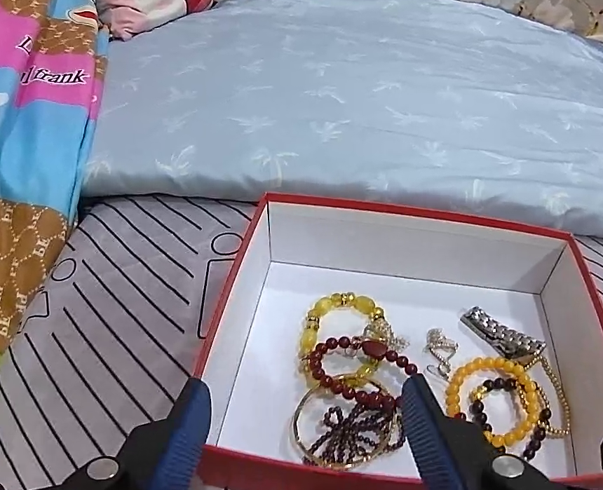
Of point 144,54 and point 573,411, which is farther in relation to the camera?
point 144,54

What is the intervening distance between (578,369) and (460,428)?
0.693 ft

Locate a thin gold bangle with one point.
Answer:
(303, 432)

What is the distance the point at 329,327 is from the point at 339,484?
5.24 inches

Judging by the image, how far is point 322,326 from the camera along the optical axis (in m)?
0.288

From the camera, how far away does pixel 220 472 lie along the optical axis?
182mm

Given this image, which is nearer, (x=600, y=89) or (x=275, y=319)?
(x=275, y=319)

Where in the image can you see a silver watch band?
[500, 331]

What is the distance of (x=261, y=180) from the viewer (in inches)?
14.34

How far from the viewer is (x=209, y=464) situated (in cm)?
17.5

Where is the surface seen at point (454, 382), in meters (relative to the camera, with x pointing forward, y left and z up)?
(0.250, -0.097, -0.085)

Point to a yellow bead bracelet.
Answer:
(346, 317)

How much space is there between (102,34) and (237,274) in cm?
65.3

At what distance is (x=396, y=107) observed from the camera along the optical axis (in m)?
0.476

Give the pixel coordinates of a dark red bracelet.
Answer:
(360, 369)

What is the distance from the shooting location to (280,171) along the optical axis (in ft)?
1.206

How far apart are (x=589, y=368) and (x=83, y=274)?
1.234ft

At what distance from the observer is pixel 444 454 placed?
7.8cm

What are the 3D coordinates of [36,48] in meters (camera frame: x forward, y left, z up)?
(0.461, 0.356, 0.272)

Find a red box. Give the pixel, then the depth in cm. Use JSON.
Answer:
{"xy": [303, 480], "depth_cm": 16.8}

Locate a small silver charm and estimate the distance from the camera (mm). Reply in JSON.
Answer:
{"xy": [437, 352], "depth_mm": 273}

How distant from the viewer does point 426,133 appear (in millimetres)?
430
